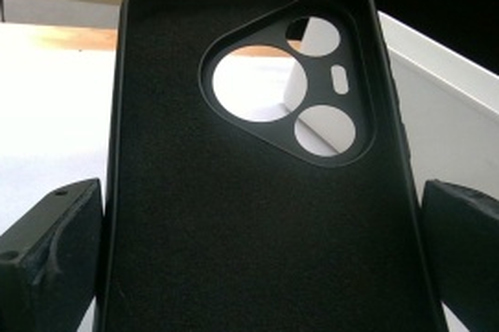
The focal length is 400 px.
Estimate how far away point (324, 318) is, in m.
0.082
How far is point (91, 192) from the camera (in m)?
0.085
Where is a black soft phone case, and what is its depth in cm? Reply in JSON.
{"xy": [271, 316], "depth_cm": 8.2}
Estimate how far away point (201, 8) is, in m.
0.120
